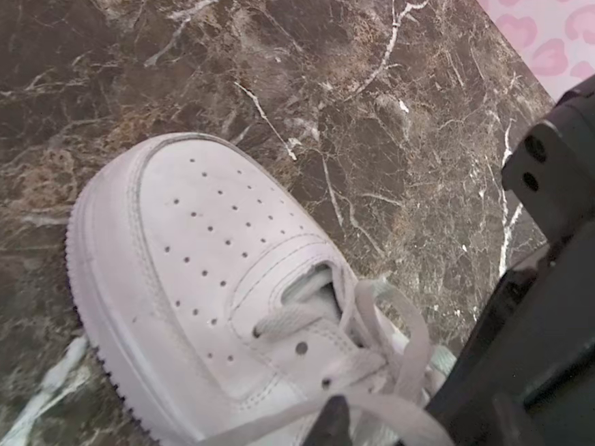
Which one is deeper in the image, the spot at (x=400, y=177) or the spot at (x=510, y=21)?
Answer: the spot at (x=510, y=21)
hey which is further back, the spot at (x=519, y=325) or the spot at (x=144, y=359)
Answer: the spot at (x=144, y=359)
please estimate depth for the spot at (x=59, y=432)
In cm, please.
Answer: 19.3 cm
ok so the spot at (x=569, y=219) and the spot at (x=324, y=433), which one is further away from the camera in this shot
Answer: the spot at (x=569, y=219)
Judging from the image, how far is the spot at (x=144, y=359) from the spot at (x=569, y=219) (cm)?
Answer: 14.7 cm
Based on this photo, what's the distance between the spot at (x=400, y=177) and the spot at (x=59, y=432) (cm)?
Answer: 22.7 cm
